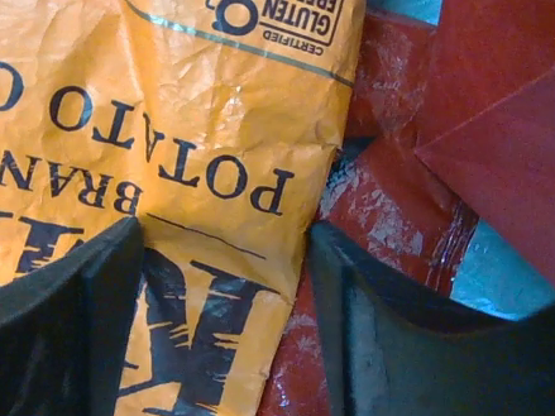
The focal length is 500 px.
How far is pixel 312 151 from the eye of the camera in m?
0.13

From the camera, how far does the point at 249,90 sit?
0.12 m

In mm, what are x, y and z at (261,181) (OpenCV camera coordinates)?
(-4, -7, 127)

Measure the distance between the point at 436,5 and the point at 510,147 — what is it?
0.213 ft

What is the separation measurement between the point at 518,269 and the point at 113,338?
4.90 inches

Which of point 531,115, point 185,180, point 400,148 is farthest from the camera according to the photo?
point 400,148

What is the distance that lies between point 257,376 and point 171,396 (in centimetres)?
2.7

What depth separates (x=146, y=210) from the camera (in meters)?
0.13

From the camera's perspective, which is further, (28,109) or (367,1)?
(367,1)

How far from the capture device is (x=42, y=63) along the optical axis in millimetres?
125

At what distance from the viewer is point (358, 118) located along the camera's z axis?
14.9 cm

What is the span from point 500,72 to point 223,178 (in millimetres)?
66

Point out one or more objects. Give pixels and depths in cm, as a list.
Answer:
- dark red packet [387,248]: 15.4 cm
- orange chip bag [84,58]: 12.6 cm

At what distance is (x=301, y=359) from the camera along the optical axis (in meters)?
0.16

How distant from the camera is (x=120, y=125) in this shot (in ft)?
0.43

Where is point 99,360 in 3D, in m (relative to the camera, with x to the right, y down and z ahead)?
(-0.039, 0.033, 0.108)

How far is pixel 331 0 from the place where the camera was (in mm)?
119

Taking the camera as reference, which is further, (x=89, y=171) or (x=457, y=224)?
(x=457, y=224)
